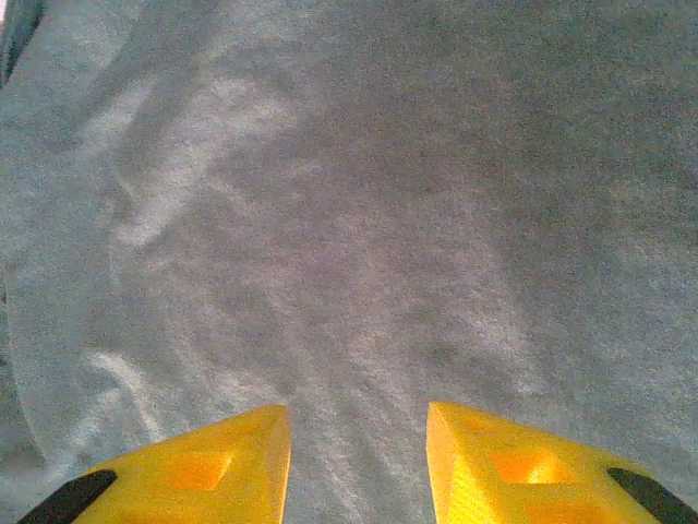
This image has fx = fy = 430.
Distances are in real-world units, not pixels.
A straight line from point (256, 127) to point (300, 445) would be 5.4 inches long.
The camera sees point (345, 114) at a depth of 6.2 inches.
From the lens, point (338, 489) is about 7.2 inches away.
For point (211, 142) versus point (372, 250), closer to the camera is point (372, 250).
